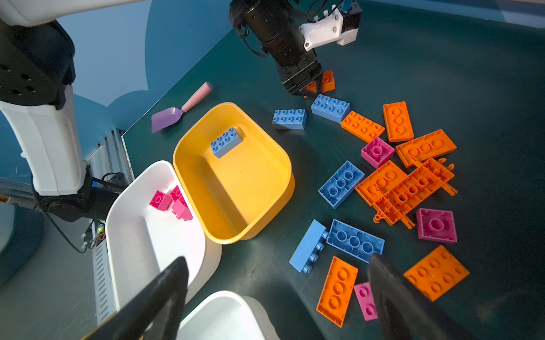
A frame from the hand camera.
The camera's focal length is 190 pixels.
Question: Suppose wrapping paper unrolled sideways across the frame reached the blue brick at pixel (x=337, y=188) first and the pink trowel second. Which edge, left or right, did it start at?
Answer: Right

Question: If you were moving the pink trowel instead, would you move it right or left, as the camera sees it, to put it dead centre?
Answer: Right

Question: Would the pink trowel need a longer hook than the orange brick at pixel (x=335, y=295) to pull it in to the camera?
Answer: Yes

